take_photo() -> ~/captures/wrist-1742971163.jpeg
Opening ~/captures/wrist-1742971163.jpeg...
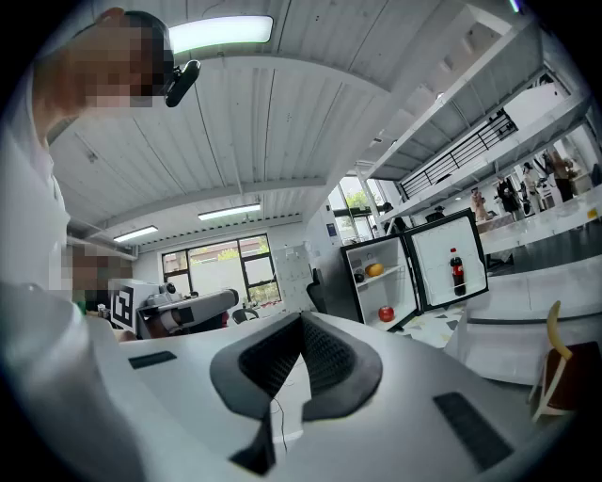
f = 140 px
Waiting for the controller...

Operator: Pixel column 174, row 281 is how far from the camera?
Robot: 3.42 m.
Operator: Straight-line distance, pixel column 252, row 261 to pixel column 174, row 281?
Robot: 2.61 m.
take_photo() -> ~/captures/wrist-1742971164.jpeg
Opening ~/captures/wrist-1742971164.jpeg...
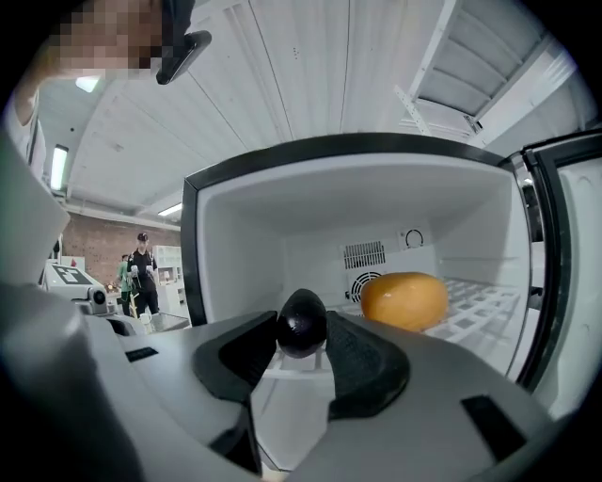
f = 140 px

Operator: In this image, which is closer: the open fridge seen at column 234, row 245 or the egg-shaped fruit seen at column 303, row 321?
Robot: The egg-shaped fruit.
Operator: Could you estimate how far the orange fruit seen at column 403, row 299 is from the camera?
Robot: 0.10 m.
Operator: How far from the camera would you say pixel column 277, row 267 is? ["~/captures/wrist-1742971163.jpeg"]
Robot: 3.93 m.
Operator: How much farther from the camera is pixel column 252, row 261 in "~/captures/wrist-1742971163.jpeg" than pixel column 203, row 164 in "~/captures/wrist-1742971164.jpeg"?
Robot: 2.15 m.
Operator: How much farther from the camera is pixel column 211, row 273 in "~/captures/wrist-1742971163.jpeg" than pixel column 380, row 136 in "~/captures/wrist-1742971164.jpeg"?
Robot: 3.62 m.
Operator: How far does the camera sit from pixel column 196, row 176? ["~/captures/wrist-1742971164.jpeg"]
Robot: 0.10 m.
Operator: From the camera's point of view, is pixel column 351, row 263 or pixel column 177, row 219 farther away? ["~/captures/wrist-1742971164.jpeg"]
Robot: Pixel column 177, row 219.
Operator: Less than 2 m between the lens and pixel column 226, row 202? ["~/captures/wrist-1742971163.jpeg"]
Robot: No.
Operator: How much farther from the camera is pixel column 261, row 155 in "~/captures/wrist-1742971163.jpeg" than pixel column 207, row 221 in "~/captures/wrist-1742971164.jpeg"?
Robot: 1.74 m.
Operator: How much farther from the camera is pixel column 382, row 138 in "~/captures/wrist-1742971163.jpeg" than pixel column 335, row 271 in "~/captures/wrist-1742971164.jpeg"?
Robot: 3.53 m.
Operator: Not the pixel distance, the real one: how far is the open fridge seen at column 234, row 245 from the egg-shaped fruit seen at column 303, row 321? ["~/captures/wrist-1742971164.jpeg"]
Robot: 0.09 m.
